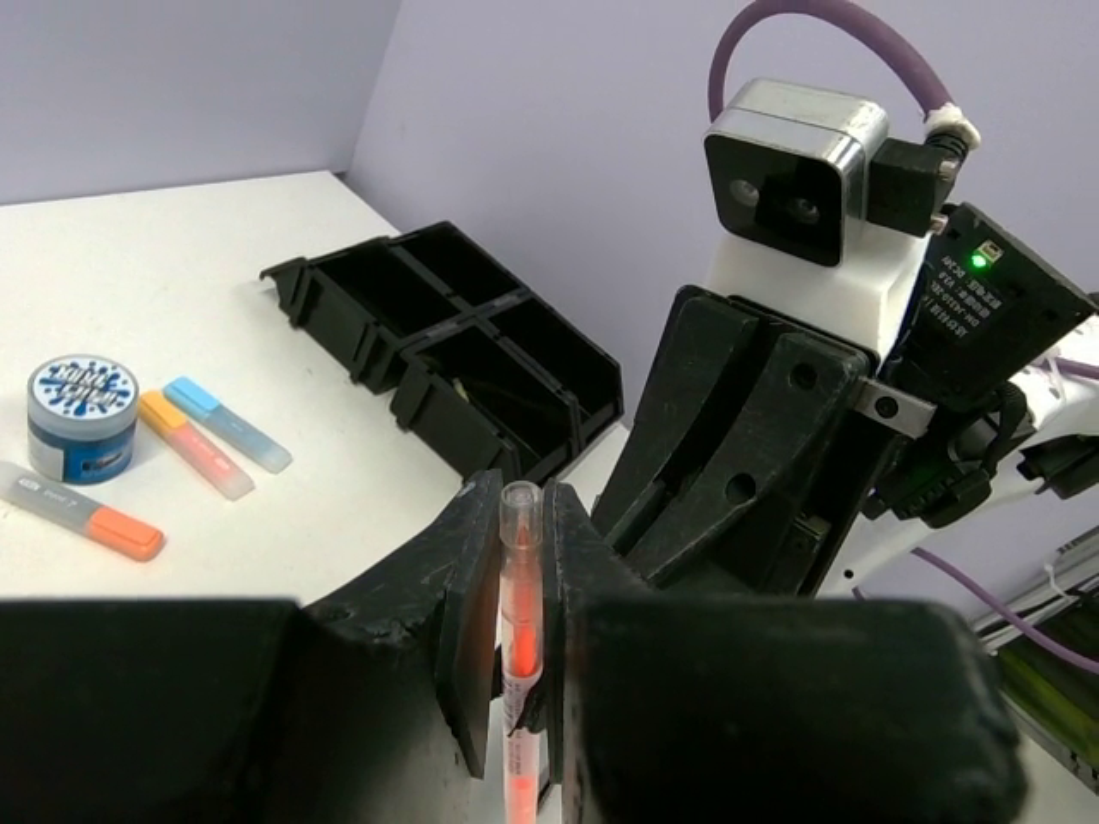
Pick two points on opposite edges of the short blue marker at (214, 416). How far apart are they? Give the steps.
Real size ≈ 11.7 cm
Opposite edges: (169, 383), (284, 467)
Apparent size = √((284 - 169)² + (467 - 383)²) = 142 px
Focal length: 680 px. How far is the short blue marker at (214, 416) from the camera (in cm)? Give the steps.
Depth = focal length · real size / apparent size = 680 · 11.7 / 142 = 56.0 cm
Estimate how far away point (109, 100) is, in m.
0.635
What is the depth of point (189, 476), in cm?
52.3
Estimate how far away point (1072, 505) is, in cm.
67.0
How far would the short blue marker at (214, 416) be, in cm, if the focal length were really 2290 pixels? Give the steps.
Depth = focal length · real size / apparent size = 2290 · 11.7 / 142 = 188.7 cm
